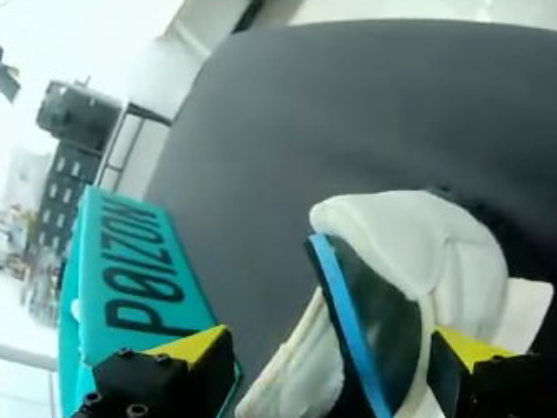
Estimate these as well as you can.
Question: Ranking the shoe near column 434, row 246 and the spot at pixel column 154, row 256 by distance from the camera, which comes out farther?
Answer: Of the shoe near column 434, row 246 and the spot at pixel column 154, row 256, the one with the larger depth is the spot at pixel column 154, row 256.

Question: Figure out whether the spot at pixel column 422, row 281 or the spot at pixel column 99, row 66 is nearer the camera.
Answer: Of the spot at pixel column 99, row 66 and the spot at pixel column 422, row 281, the one in front from the camera's view is the spot at pixel column 422, row 281.

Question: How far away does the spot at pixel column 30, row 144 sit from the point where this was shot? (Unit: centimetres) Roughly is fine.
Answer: The z-distance from the camera to the spot at pixel column 30, row 144 is 229 centimeters.

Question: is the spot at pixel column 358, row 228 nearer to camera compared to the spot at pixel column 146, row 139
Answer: Yes

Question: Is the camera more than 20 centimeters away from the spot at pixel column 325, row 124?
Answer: Yes

